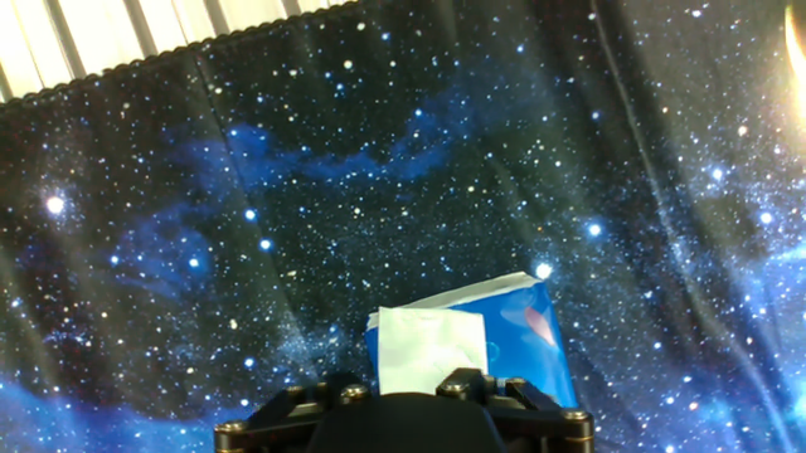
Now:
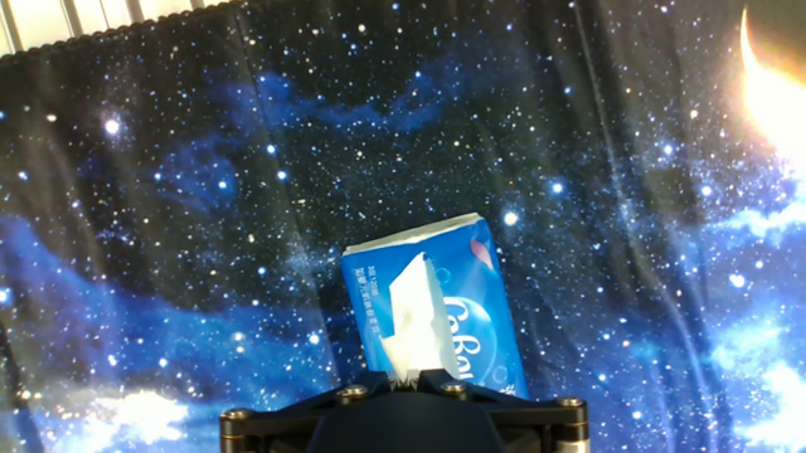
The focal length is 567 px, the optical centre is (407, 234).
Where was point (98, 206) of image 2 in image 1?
[45, 303]
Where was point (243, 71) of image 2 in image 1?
[210, 125]
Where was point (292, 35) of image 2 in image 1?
[266, 79]
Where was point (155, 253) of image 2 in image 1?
[118, 353]
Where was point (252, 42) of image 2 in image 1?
[218, 90]
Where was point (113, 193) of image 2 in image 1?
[62, 284]
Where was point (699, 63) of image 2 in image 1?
[742, 72]
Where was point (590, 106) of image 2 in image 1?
[624, 131]
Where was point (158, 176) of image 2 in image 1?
[115, 260]
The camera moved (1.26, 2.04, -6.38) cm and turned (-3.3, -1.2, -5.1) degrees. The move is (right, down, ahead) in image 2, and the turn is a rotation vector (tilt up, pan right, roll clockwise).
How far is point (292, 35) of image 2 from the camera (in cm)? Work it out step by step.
Same point in image 1: (266, 79)
Lens distortion: small
With the camera's turn undone = (266, 79) rotated by (3.3, 1.2, 5.1) degrees = (292, 33)
Shift in y = 33 − 35 = -2 px, too small to triangulate
Estimated depth ≈ 37.0 cm
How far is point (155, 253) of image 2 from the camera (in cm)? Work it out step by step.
Same point in image 1: (118, 353)
Lens distortion: small
With the camera's turn undone = (118, 353) rotated by (3.3, 1.2, 5.1) degrees = (128, 293)
Shift in y = 293 − 253 = 40 px
Pixels from centre = 293 − 234 = 59 px
Depth = (focal length × move down − pixels from centre × move ahead) / shift = (567 × 2.04 − 59 × (-6.38)) / 40 = (1156.68 − (-376.42)) / 40 = 1533.1 / 40 = 38.3 cm
